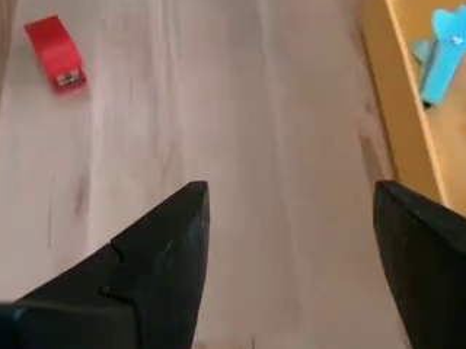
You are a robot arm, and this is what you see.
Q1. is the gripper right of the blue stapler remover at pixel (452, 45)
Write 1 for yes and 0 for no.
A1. 0

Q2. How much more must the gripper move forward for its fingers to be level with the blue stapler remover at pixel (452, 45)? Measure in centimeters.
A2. 14.0 centimeters.

